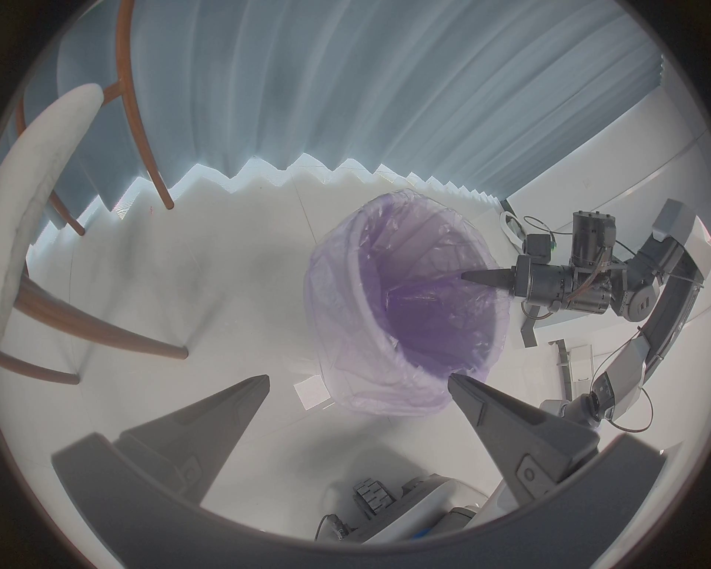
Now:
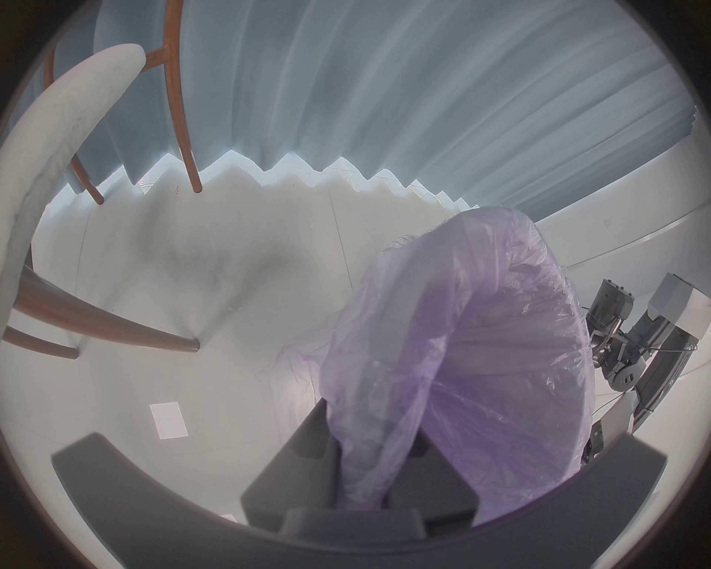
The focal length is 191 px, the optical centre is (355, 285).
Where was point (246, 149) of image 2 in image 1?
[210, 160]
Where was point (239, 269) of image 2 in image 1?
[217, 274]
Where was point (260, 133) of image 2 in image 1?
[220, 143]
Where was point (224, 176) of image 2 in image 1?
[194, 189]
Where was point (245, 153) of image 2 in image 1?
[210, 165]
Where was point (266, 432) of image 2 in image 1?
[264, 429]
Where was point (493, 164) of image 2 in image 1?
[458, 137]
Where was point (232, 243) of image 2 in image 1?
[208, 251]
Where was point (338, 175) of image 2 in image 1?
[303, 171]
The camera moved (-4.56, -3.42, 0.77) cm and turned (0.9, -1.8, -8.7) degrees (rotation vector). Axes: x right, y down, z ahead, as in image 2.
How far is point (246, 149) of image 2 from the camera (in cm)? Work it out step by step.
Match in image 1: (210, 160)
Lens distortion: too large to triangulate
Depth ≈ 44.3 cm
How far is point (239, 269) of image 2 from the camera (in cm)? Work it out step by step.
Match in image 1: (217, 274)
Lens distortion: too large to triangulate
Depth ≈ 43.3 cm
